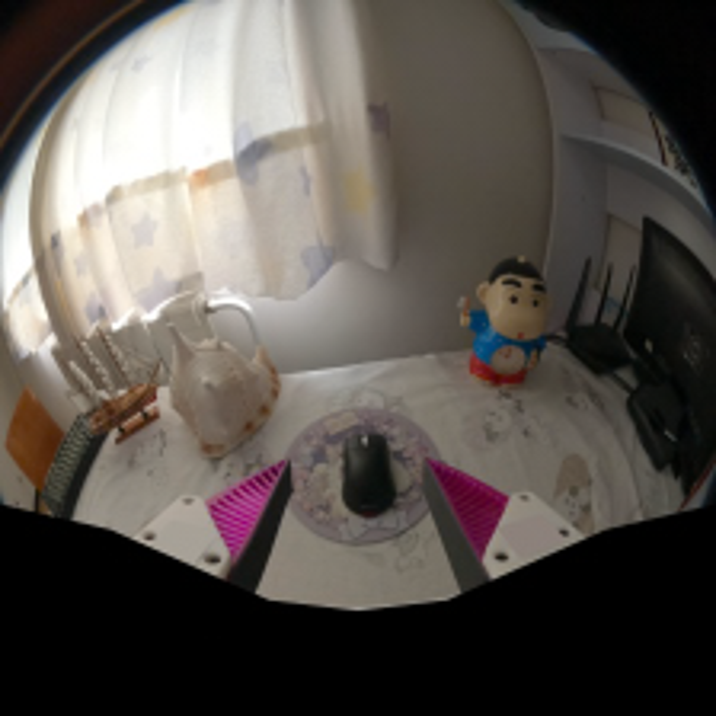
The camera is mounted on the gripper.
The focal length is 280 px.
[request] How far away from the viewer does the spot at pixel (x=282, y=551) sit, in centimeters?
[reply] 27.6 cm
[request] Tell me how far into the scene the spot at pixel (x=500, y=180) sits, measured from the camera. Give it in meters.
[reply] 0.522 m
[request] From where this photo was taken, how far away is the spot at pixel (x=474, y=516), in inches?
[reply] 3.5 in
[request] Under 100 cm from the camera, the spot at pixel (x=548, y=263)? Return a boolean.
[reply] True
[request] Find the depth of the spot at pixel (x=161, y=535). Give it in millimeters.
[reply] 61 mm
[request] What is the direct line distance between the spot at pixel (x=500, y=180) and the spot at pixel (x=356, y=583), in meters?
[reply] 0.834 m
